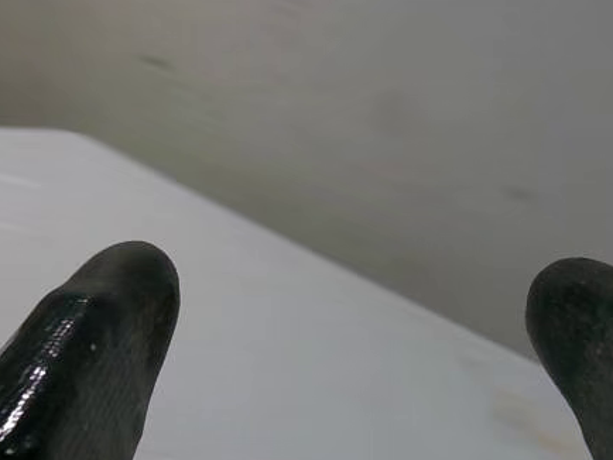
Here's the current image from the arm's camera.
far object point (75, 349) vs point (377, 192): point (377, 192)
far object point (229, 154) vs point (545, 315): point (229, 154)
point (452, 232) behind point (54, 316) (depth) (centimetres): 71
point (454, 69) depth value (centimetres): 75
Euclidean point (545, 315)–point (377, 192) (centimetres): 69
